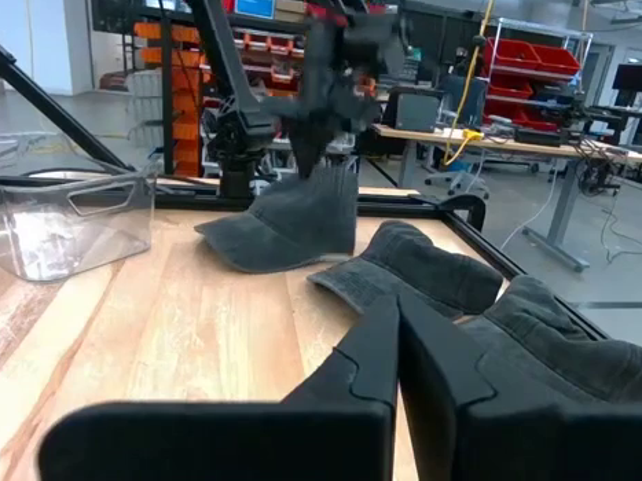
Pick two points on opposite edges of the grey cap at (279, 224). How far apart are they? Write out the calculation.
True span ~ 21.0 cm
Edges: (207, 241), (357, 206)
Span in the image = sqrt((357 - 207)**2 + (241 - 206)**2) = 154 px
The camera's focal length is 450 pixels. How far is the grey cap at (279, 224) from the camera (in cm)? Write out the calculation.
Distance from the camera = focal length * true span / span in the image = 450 * 21.0 / 154 = 61.4 cm
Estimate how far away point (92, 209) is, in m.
0.48
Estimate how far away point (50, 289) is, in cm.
46.0
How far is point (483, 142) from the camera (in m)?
2.46
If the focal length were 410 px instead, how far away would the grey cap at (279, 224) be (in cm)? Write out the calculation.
Distance from the camera = focal length * true span / span in the image = 410 * 21.0 / 154 = 55.9 cm
